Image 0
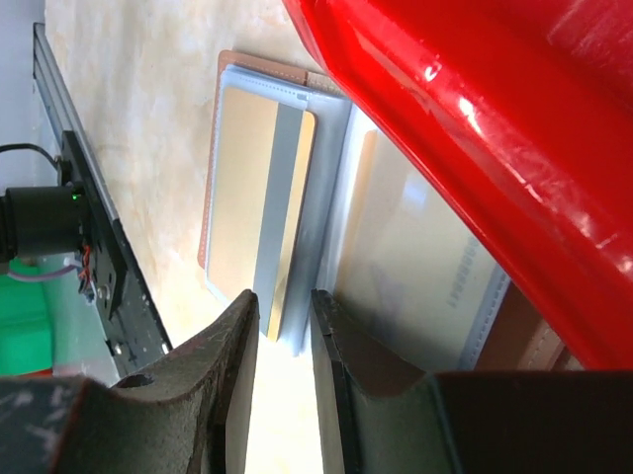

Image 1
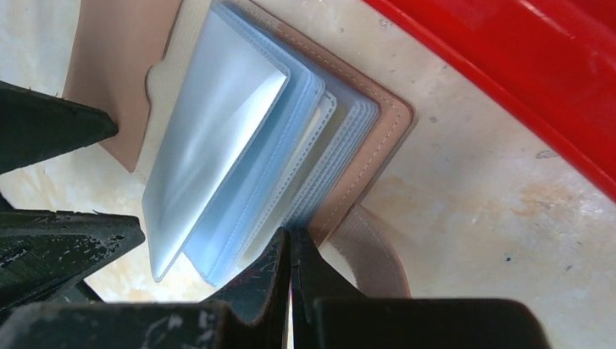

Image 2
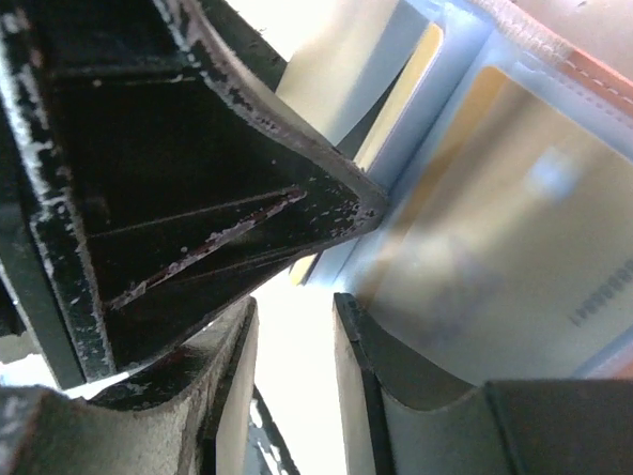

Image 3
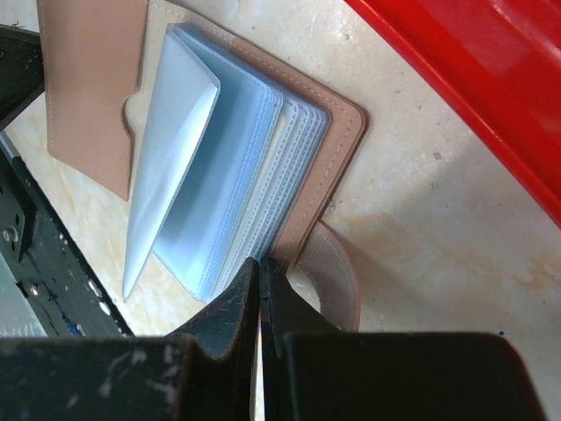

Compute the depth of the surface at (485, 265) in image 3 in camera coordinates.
10.7 cm
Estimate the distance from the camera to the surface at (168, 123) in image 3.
14.5 cm
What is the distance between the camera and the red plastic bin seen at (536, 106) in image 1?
8.1 cm
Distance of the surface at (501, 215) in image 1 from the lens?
12.0 cm
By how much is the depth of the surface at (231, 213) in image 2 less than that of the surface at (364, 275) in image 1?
5.1 cm
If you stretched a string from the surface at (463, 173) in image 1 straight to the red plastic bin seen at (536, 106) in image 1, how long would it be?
4.4 cm
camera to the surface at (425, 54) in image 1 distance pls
11.9 cm
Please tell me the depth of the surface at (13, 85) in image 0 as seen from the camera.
56.2 cm
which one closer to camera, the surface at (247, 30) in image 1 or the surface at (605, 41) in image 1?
the surface at (605, 41) in image 1
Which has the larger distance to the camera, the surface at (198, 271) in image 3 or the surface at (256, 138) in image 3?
the surface at (198, 271) in image 3
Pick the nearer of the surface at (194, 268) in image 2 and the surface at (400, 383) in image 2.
the surface at (400, 383) in image 2
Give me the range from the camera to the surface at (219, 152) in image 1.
13.7 cm
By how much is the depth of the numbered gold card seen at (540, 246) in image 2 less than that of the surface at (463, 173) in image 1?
2.7 cm
